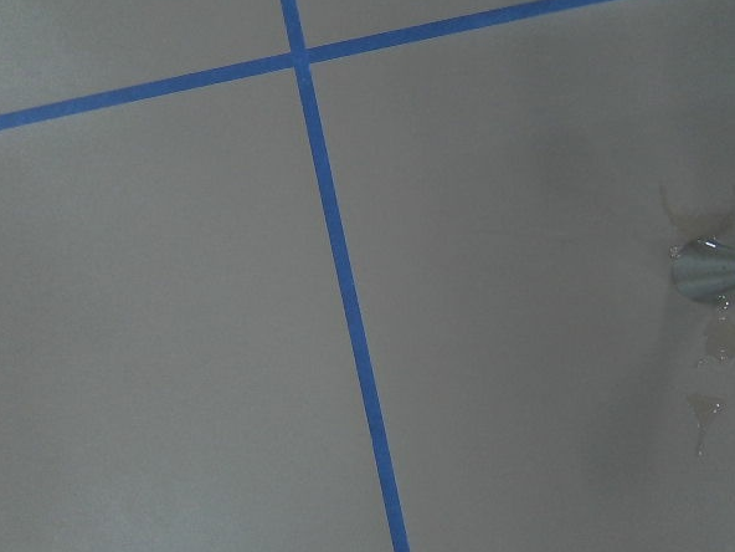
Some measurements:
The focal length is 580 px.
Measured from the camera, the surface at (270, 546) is 0.376 metres away.
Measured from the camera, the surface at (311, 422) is 0.378 metres away.
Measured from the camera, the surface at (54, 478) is 0.379 metres away.
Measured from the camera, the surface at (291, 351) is 0.379 metres away.
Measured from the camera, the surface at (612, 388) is 0.376 metres away.
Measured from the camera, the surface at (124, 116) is 0.383 metres away.
